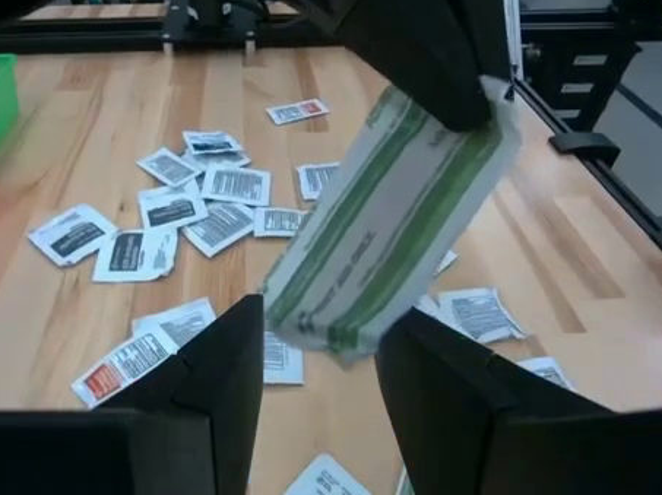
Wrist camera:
what sideways move puts the gripper in line with the green-striped white paper packet at (x=412, y=183)? 1.9 cm right
What's the camera depth reading for the green-striped white paper packet at (x=412, y=183)? ~10.2 cm
